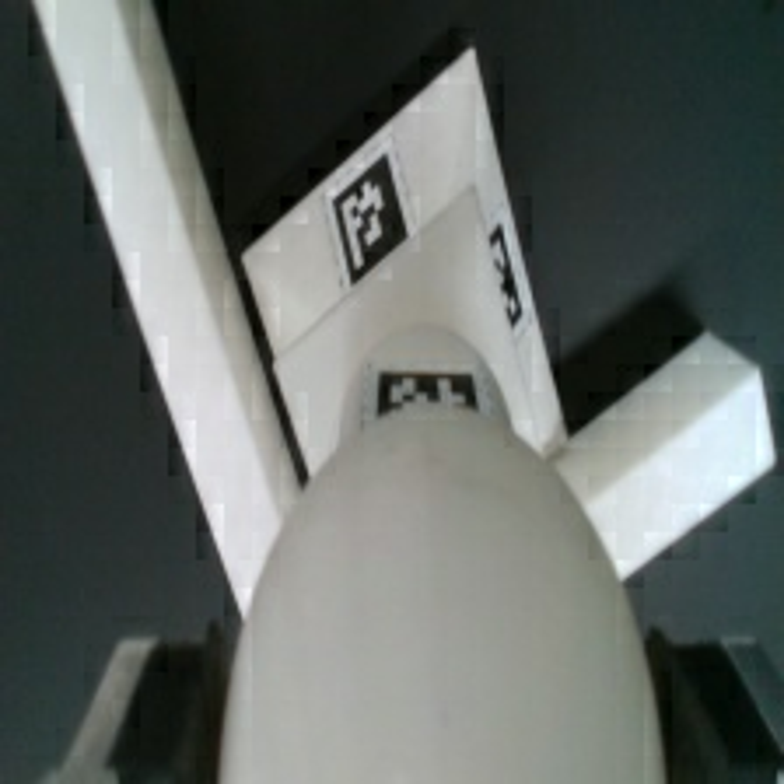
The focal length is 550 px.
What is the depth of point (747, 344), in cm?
20.6
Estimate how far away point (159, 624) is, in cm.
21.4
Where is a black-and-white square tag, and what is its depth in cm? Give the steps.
Pixel: (369, 218)
Endpoints: (334, 224), (403, 208)
Apparent size = sqrt((403 - 334)**2 + (224 - 208)**2) = 71 px
True size ~ 2.3 cm
Depth = focal length * true size / apparent size = 550 * 2.3 / 71 = 17.8 cm
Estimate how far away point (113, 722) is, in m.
0.072
